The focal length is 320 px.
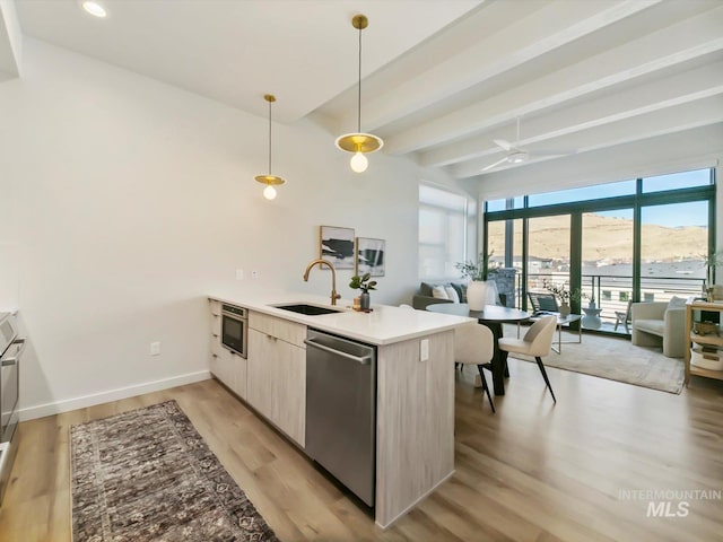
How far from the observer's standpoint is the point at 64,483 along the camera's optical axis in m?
1.86

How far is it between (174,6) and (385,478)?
3.28 meters

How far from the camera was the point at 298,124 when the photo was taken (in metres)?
4.22

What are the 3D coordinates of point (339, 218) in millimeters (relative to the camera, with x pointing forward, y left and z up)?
(4684, 324, 773)

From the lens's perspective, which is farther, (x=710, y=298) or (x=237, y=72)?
(x=710, y=298)

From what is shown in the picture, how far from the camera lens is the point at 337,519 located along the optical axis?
1595 mm

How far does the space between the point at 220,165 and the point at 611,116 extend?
4.72 metres

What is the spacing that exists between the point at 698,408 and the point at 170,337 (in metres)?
5.05

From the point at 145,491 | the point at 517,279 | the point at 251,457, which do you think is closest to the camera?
the point at 145,491

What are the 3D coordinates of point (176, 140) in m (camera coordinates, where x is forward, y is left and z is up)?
(3.27, 1.90, 1.34)

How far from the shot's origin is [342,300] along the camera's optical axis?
314 centimetres

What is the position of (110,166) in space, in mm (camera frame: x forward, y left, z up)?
(2928, 2313, 962)

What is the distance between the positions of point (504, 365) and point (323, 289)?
2.46 metres

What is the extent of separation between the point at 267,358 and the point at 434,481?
1381mm

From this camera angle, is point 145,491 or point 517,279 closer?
point 145,491

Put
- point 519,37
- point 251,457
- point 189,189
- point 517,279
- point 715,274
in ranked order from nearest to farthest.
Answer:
point 251,457
point 519,37
point 189,189
point 715,274
point 517,279

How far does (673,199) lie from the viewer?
513cm

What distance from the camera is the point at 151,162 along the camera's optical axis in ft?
10.3

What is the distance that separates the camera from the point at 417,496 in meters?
1.70

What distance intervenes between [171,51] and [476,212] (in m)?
6.50

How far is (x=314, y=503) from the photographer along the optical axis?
1711mm

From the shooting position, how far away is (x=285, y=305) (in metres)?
2.88

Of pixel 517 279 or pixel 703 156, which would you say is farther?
pixel 517 279
